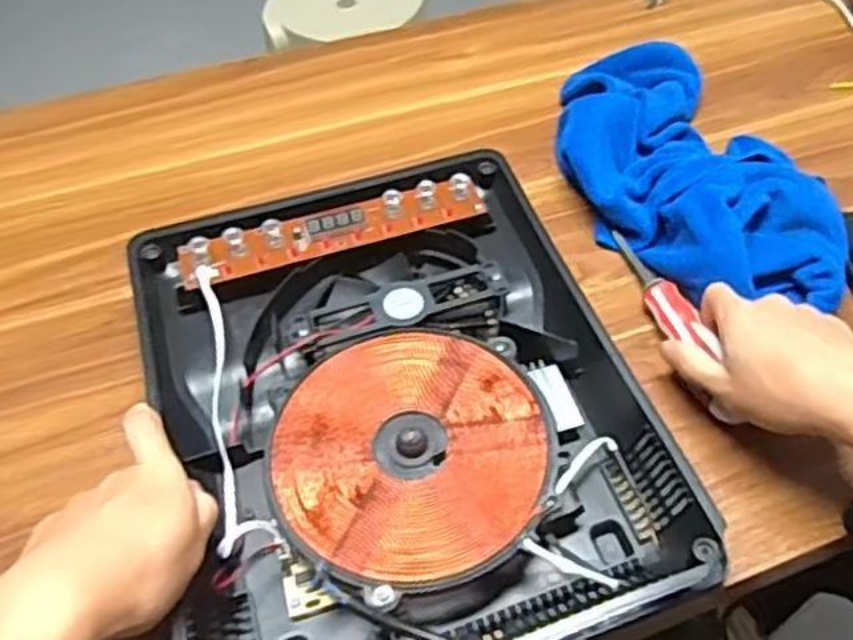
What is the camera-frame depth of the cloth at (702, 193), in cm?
65.1
